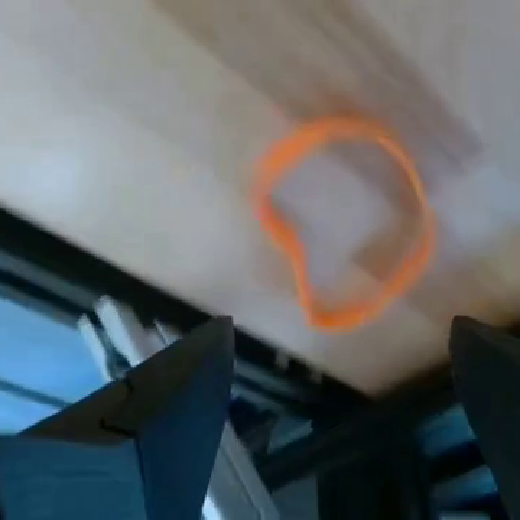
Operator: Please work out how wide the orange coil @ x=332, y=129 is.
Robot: roughly 4.1 cm
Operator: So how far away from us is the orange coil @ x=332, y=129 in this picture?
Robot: 10.7 cm from the camera.
